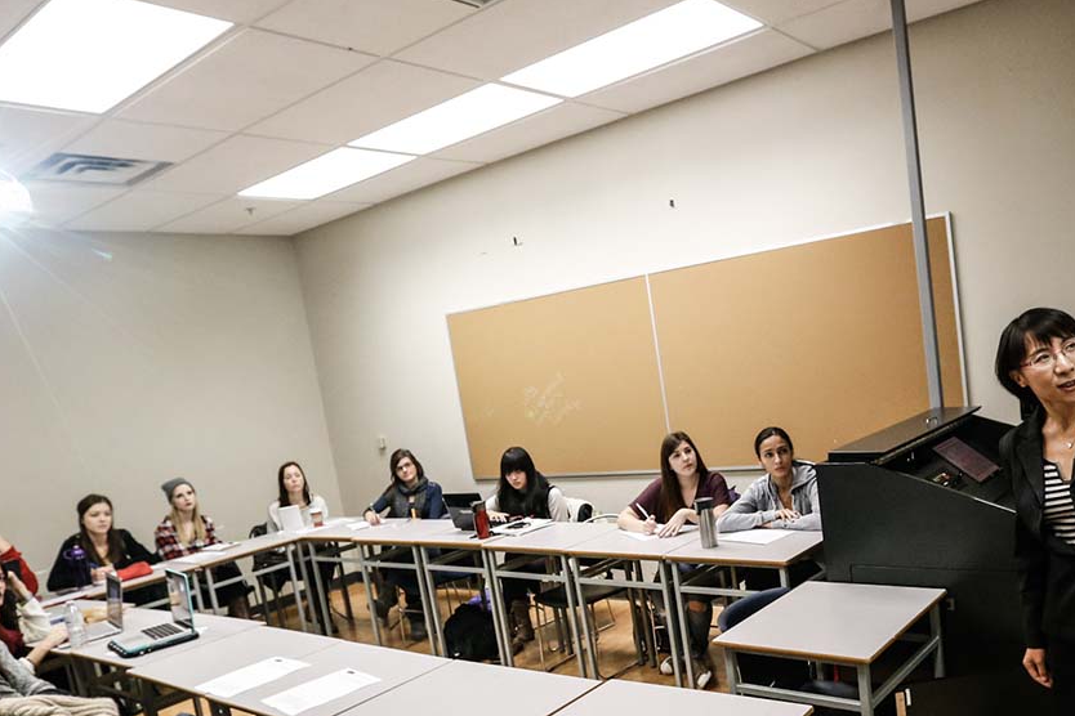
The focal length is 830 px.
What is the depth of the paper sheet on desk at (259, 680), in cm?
285.4
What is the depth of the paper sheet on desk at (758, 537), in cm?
366.6
